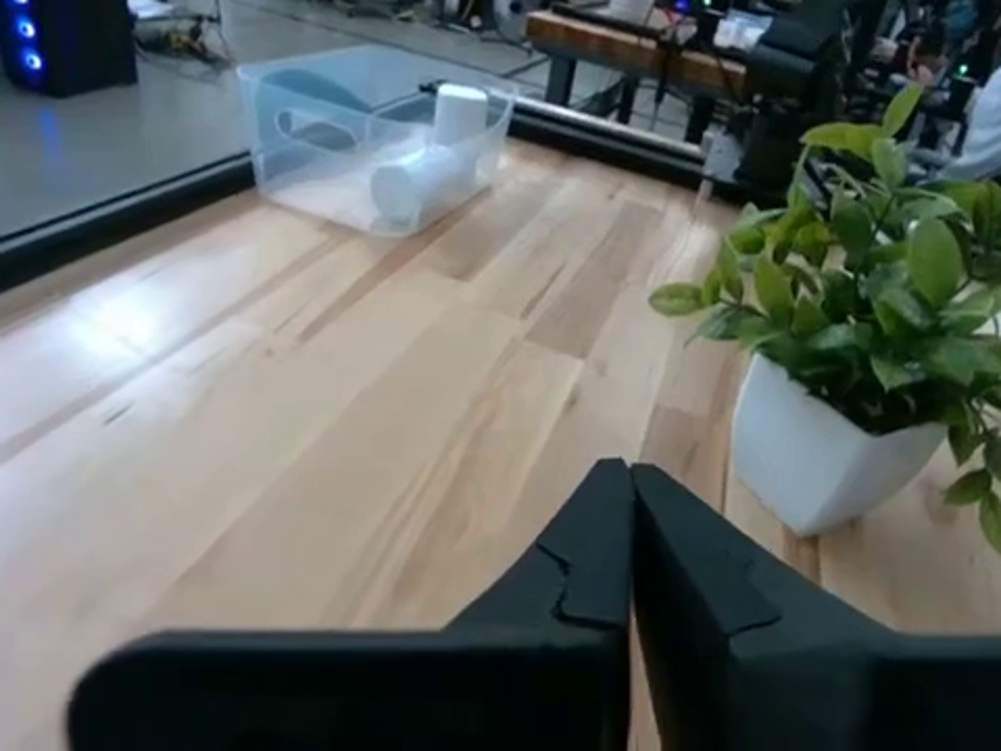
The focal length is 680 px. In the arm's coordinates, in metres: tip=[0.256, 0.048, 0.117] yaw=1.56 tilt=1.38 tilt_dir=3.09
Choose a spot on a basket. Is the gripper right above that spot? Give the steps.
Basket: pixel (301, 105)
Going straight down, the gripper lands: below the picture
Gap right in the picture ≈ -0.187 m
Gap up in the picture ≈ 0.394 m
Picture right, in the arm's axes = (cos(yaw), sin(yaw)) = (cos(1.56), sin(1.56)) = (0.011, 1.000)
Picture up, in the arm's axes = (-sin(yaw), cos(yaw)) = (-1.000, 0.011)
Move = gap right · picture right + gap up · picture up = -0.187 · (0.011, 1.000) + 0.394 · (-1.000, 0.011) = (-0.396, -0.183) m
Target = tip + move = (0.256, 0.048) + (-0.396, -0.183) = (-0.140, -0.135) m
Length of the move = √((-0.396)² + (-0.183)²) = 0.436 m
Lined up (within 0.02 m)? 0.436 ≥ 0.02, so no
